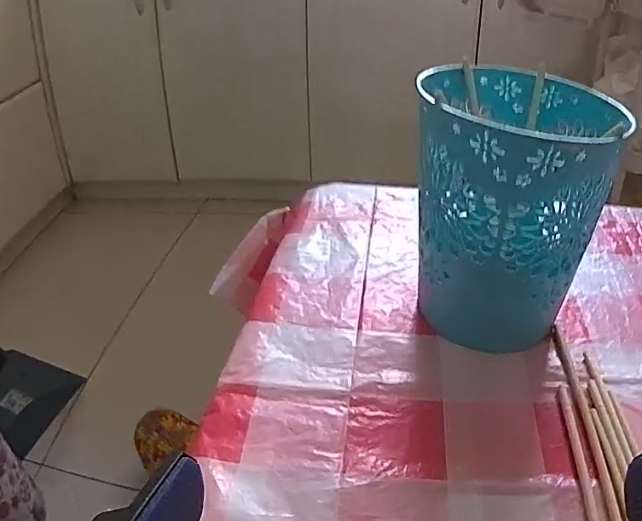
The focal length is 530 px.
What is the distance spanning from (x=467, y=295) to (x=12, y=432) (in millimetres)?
808

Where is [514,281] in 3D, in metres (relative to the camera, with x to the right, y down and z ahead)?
(0.110, 0.011, 0.286)

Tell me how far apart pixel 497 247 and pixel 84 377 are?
0.868 meters

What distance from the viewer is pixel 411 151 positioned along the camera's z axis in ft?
3.929

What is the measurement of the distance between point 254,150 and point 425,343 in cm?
102.6

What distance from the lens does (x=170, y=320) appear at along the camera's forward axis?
40.39 inches

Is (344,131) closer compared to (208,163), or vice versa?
(344,131)

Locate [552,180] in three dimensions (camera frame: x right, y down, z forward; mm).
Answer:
(113, -42, 240)

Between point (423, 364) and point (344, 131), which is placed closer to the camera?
point (423, 364)

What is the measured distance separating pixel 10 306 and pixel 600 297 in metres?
1.209

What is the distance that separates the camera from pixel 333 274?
39.8 centimetres

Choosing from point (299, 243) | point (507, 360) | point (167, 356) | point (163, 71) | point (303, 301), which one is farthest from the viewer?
point (163, 71)

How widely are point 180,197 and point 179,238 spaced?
0.589 feet

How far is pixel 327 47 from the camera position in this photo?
1094 mm

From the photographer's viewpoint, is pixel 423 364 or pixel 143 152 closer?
pixel 423 364

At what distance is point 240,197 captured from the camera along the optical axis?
4.484ft

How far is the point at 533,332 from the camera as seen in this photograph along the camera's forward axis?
31.7 cm

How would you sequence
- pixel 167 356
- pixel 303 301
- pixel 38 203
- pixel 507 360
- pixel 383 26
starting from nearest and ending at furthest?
pixel 507 360
pixel 303 301
pixel 167 356
pixel 383 26
pixel 38 203

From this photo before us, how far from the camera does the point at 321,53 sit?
3.624 ft

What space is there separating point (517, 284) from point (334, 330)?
12.5 cm

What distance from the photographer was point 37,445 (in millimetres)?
779

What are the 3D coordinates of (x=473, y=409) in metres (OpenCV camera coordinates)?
(0.088, 0.086, 0.287)

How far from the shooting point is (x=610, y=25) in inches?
33.05
